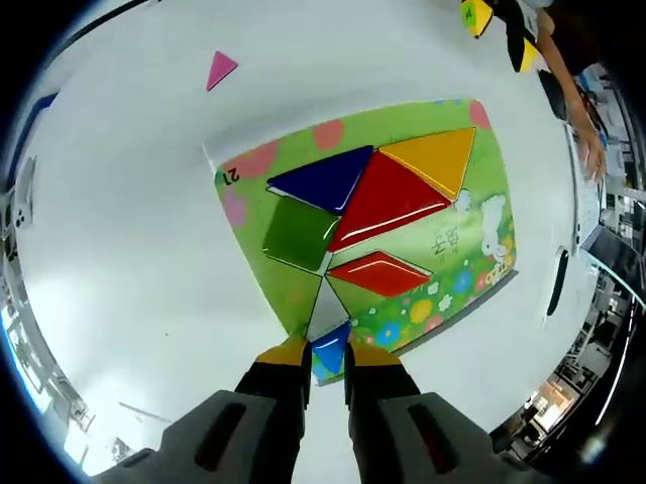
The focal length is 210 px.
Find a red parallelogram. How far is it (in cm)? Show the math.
Position in the image: (379, 268)
Edges: (373, 291), (388, 254)
Size in pixels = √((388 - 373)² + (291 - 254)²) = 40 px
Physical size ≈ 2.5 cm
Depth = focal length × physical size / size in pixels = 210 × 2.5 / 40 = 13.1 cm
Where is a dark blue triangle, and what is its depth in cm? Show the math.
Position in the image: (323, 179)
Edges: (318, 160), (335, 214)
Size in pixels = √((335 - 318)² + (214 - 160)²) = 57 px
Physical size ≈ 3.1 cm
Depth = focal length × physical size / size in pixels = 210 × 3.1 / 57 = 11.4 cm
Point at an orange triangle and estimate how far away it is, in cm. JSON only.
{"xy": [434, 156], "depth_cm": 11.5}
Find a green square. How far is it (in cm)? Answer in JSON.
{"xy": [302, 232], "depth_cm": 11.3}
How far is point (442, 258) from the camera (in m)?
0.131
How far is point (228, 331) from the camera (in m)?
0.148
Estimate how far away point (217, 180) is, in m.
0.100
